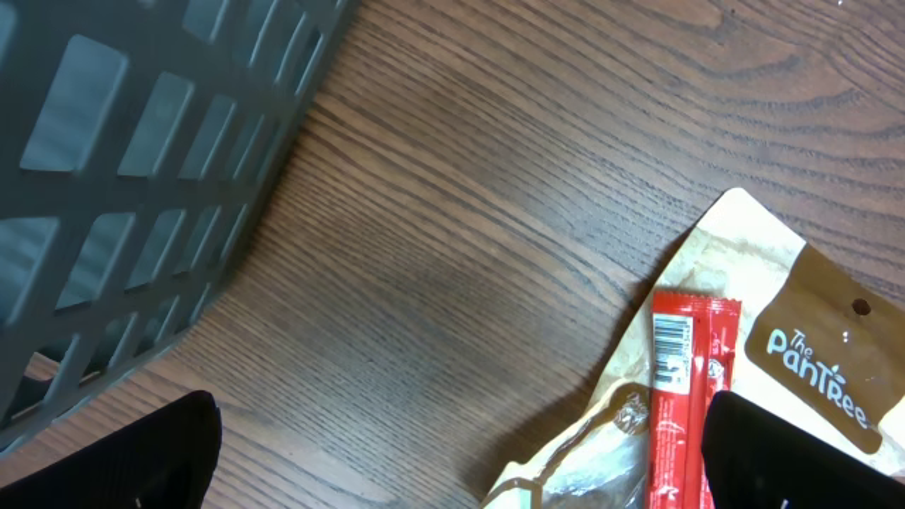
Query: Is the red stick pack at (696, 320) further left than the gripper is?
Result: Nope.
Query: gripper to the packet at (818, 368): go left or go right?
Result: Right.
Query: In the approach direction, what's the distance between the fingertips and the packet at (818, 368) in inches?
Result: 3.3 inches.
